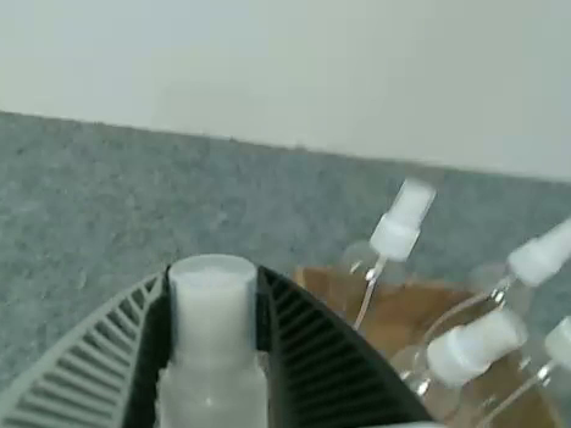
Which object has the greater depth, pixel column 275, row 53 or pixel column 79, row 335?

Pixel column 275, row 53, I'd say.

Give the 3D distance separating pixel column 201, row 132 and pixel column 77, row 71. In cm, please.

I'd say 12 centimetres.

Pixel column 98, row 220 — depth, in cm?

That's 39 centimetres.

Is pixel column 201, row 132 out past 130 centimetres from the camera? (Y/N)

N

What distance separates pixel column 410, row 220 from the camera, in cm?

Approximately 32 centimetres.

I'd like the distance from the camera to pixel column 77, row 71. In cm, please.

Around 46 centimetres.

